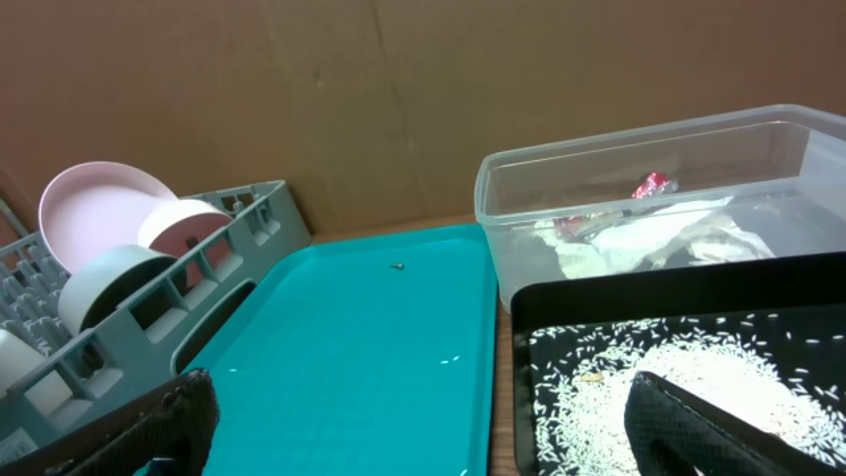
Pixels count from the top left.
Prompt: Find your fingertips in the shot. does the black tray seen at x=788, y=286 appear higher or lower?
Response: higher

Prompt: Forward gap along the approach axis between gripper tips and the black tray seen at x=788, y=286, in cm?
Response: 20.7

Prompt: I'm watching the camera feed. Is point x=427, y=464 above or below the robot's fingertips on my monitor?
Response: below

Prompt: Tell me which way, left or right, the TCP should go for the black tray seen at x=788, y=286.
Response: right

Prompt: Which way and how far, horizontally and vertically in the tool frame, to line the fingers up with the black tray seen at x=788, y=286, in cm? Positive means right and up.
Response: 27.7, -9.6

